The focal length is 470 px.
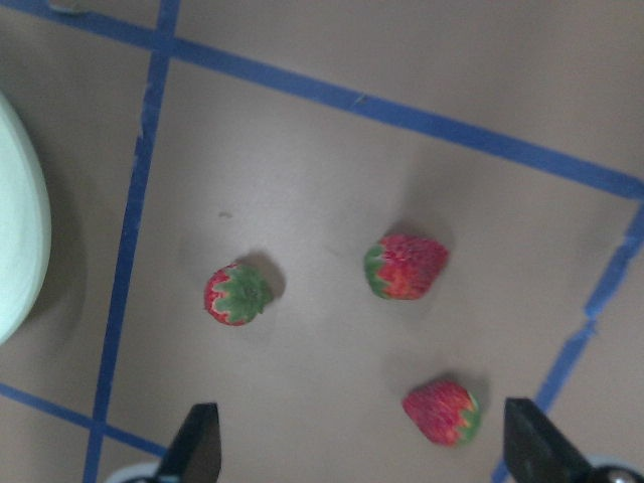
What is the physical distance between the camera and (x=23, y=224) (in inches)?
9.94

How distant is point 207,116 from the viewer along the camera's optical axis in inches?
9.01

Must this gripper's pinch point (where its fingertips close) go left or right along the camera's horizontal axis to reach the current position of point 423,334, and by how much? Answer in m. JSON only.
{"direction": "right", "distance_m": 0.039}

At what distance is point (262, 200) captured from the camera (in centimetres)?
23.6

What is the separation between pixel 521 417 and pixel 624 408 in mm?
142

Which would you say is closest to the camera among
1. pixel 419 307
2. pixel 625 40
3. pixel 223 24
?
pixel 625 40

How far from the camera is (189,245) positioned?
9.85 inches

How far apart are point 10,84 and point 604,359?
33.2 centimetres

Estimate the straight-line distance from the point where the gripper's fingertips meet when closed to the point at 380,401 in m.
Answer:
0.102

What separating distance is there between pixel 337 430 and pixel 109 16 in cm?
24.6

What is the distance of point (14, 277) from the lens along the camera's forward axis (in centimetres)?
25.9

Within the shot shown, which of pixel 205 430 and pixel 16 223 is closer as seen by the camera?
pixel 205 430

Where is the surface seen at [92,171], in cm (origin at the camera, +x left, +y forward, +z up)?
(12.3, 24.8, 3.8)

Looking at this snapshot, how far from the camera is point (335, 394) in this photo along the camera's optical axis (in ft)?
0.853

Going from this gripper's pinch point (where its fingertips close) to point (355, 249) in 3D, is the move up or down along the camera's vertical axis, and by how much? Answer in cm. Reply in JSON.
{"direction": "up", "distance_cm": 5.5}

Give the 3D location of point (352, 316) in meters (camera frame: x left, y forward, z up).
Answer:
(-0.015, 0.245, -0.039)

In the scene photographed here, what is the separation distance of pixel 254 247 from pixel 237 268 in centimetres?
1.5

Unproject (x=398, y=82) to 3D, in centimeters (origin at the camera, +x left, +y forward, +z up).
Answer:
(-3.4, 20.9, 7.2)

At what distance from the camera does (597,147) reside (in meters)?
0.202

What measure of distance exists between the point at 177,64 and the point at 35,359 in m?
0.204

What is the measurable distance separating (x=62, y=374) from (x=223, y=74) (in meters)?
0.210

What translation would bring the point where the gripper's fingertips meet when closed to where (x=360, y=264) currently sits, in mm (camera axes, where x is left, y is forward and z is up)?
(-7, 76, 47)

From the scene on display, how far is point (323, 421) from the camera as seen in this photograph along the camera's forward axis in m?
0.266

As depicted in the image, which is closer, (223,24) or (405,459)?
(223,24)

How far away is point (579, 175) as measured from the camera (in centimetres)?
20.7

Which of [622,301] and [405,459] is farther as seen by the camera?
[405,459]

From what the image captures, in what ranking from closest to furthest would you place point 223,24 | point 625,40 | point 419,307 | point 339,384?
point 625,40 → point 223,24 → point 419,307 → point 339,384
